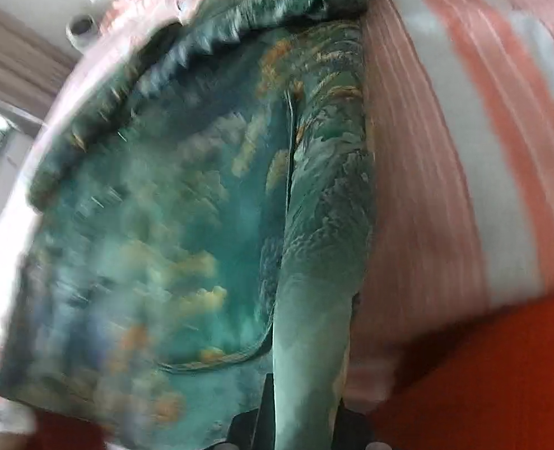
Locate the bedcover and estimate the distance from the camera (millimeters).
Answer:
(545,134), 138 millimeters

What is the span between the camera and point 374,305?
0.497ft

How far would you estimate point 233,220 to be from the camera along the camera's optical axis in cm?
17.0

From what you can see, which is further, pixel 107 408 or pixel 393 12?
pixel 393 12

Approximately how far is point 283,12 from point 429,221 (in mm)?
215

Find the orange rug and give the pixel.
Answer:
(518,415)

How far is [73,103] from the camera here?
77.1cm

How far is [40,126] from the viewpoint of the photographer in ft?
6.383

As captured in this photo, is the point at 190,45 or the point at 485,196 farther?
the point at 190,45

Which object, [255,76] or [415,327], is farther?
[255,76]

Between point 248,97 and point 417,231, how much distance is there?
0.136m

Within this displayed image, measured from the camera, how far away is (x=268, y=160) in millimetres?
175

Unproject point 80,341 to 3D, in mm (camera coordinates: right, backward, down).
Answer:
(-140, -207, 74)

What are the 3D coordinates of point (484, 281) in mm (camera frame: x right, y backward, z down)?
(89, -129, 21)

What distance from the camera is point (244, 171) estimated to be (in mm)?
182

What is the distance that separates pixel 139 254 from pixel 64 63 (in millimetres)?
2813

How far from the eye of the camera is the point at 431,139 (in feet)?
0.569

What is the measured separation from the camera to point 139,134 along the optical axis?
0.285 metres

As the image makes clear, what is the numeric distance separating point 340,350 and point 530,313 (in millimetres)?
97
